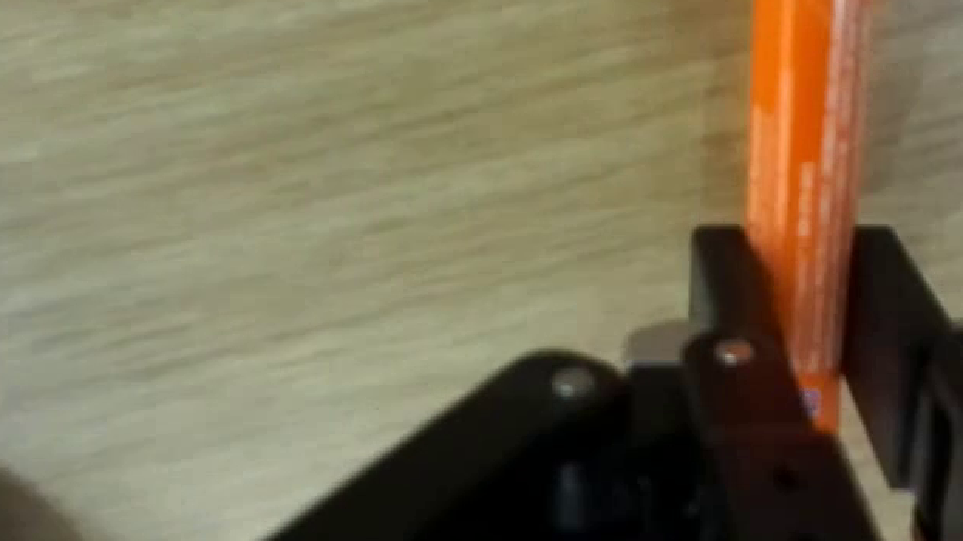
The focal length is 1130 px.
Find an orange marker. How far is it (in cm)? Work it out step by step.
Position in the image: (813, 20)
Opposite edges: (750, 103), (863, 107)
Apparent size = √((863 - 750)² + (107 - 103)²) = 113 px
Actual size ≈ 1.5 cm
Distance = focal length × actual size / apparent size = 1130 × 1.5 / 113 = 15.0 cm
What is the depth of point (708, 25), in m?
0.17
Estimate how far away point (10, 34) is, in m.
0.17
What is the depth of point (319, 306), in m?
0.19
